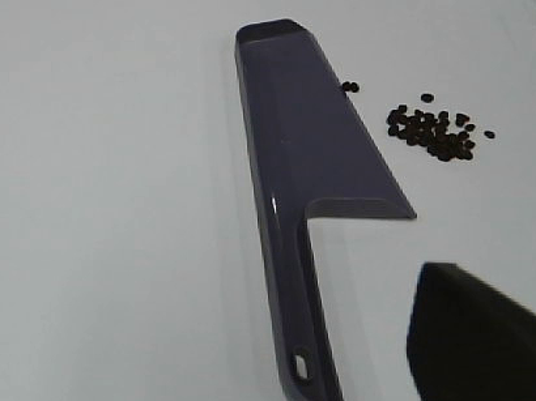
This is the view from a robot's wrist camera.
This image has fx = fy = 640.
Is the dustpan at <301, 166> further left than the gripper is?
no

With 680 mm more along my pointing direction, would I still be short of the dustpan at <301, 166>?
no

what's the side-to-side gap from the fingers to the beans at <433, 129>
201 mm to the right to line up with the beans at <433, 129>.

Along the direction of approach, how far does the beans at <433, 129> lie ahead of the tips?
About 356 mm along the axis.

